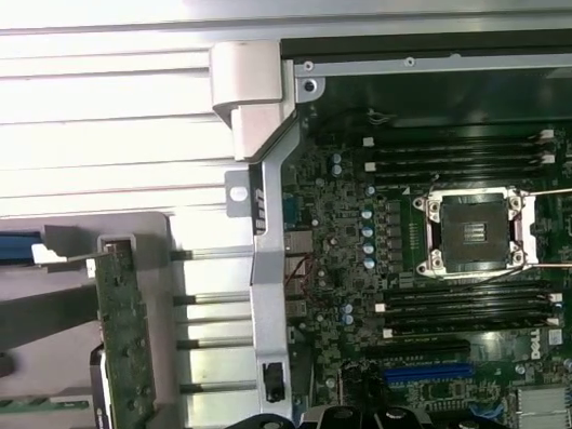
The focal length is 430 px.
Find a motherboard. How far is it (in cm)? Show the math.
Position in the image: (459, 258)
Endpoints: (457, 128), (460, 410)
Span in the image = sqrt((460 - 457)**2 + (410 - 128)**2) = 282 px
Real span ~ 24.1 cm
Distance = focal length * real span / span in the image = 430 * 24.1 / 282 = 36.7 cm
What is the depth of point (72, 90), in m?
0.364
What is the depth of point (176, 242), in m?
0.372
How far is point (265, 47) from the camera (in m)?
0.203
